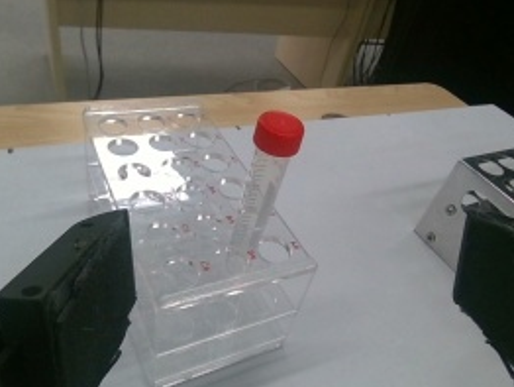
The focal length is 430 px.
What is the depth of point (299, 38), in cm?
209.1
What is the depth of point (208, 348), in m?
0.216
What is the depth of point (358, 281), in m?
0.299
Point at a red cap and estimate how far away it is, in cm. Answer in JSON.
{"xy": [277, 132], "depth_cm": 17.8}
